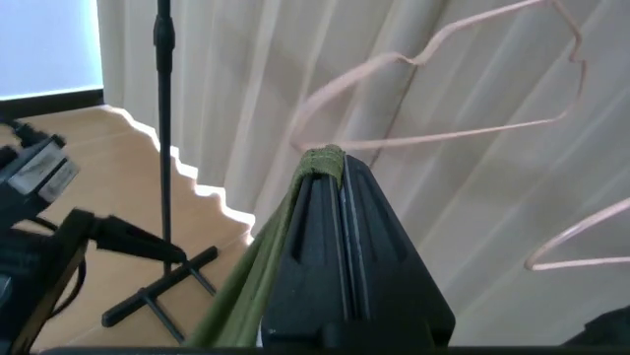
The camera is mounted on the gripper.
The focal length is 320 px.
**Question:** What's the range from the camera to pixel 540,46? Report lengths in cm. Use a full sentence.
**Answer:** Pixel 540,46 appears at a camera distance of 55 cm.

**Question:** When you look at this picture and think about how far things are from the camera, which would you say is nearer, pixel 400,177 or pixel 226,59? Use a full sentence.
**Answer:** The nearer to the camera, of pixel 400,177 and pixel 226,59, is pixel 400,177.

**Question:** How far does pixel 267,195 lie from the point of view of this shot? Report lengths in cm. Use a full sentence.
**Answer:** Along the camera's viewing axis, pixel 267,195 is 112 cm out.

